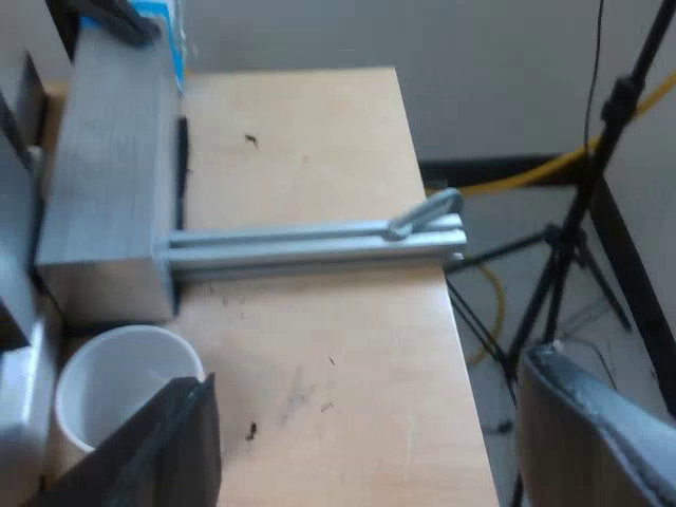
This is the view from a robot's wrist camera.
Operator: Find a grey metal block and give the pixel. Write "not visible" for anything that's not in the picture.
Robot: (106, 169)
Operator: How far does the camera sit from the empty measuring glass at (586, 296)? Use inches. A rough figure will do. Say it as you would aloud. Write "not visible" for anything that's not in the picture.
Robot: not visible
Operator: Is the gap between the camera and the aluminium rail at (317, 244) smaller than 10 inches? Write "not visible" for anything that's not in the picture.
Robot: no
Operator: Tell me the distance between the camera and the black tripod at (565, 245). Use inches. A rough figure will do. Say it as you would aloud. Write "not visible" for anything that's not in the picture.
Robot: thirty-eight inches
